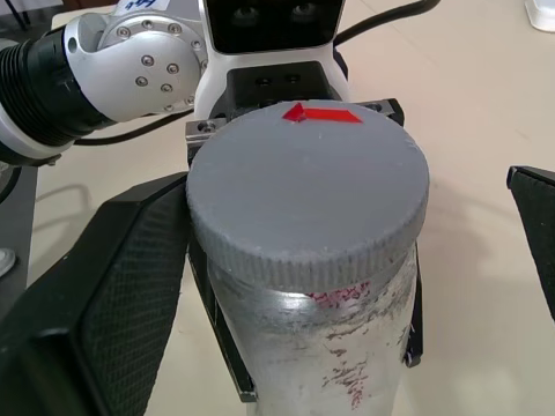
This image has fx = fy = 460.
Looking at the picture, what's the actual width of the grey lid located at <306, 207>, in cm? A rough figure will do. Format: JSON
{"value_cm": 4}

